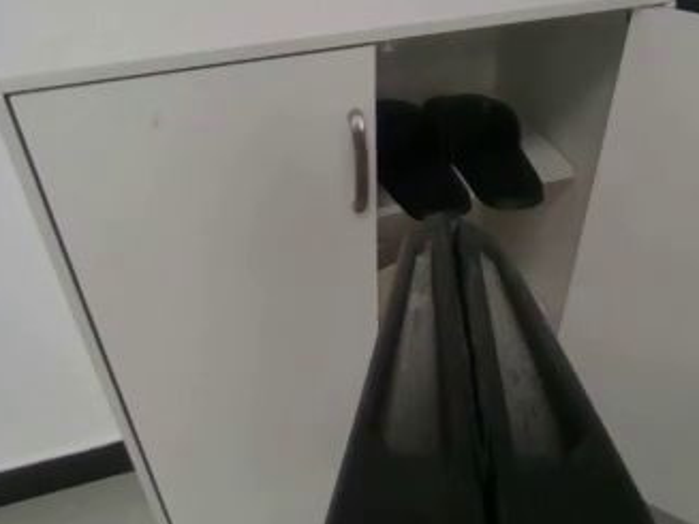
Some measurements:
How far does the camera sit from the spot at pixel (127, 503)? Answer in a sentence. The camera is 102.5 cm from the spot at pixel (127, 503).
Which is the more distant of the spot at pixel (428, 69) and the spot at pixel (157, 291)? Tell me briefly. Probably the spot at pixel (428, 69).
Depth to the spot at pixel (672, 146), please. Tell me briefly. 57.8 cm, roughly.
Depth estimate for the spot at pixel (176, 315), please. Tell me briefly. 55.6 cm from the camera.
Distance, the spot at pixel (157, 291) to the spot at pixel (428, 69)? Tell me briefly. Roughly 43.8 cm.
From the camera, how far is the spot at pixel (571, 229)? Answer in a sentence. That's 72.0 cm.
